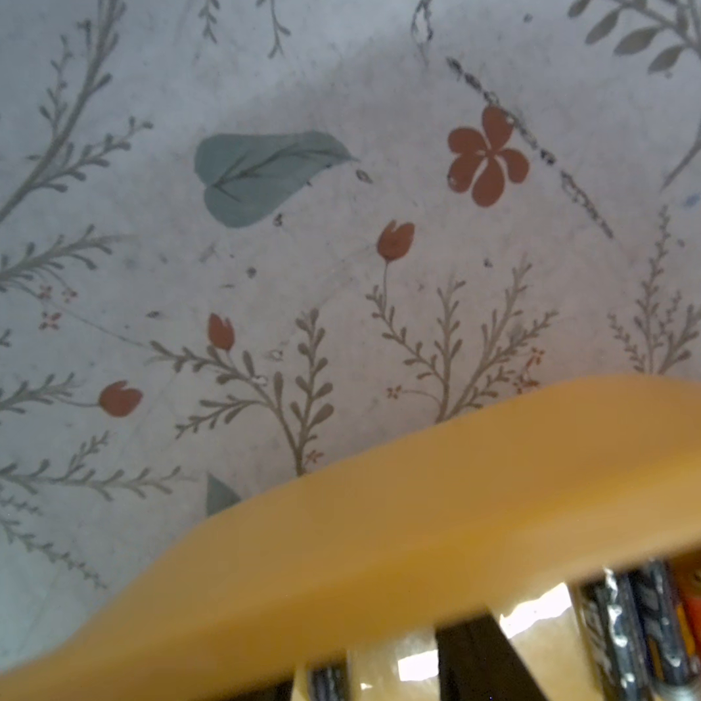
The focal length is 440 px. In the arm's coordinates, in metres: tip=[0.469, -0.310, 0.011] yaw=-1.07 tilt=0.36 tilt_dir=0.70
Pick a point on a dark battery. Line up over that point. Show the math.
Dark battery: pixel (606, 595)
Where the gripper would land: (379, 585)
Error right in the picture ≈ 0.045 m
Error up in the picture ≈ 0.006 m (as if seen from straight overhead; perspective puts the point's pixel below the landing spot)
Picture right, in the arm's axes = (cos(yaw), sin(yaw)) = (cos(-1.07), sin(-1.07)) = (0.480, -0.877)
Picture up, in the arm's axes = (-sin(yaw), cos(yaw)) = (0.877, 0.480)
Move = error right × picture right + error up × picture up = 0.045 × (0.480, -0.877) + 0.006 × (0.877, 0.480) = (0.027, -0.037) m
New position = tip + move = (0.469, -0.310) + (0.027, -0.037) = (0.496, -0.347) m
Distance to move = √(0.027² + (-0.037)²) = 0.046 m
Lined up to begin with (within 0.02 m)? 0.046 ≥ 0.02, so no
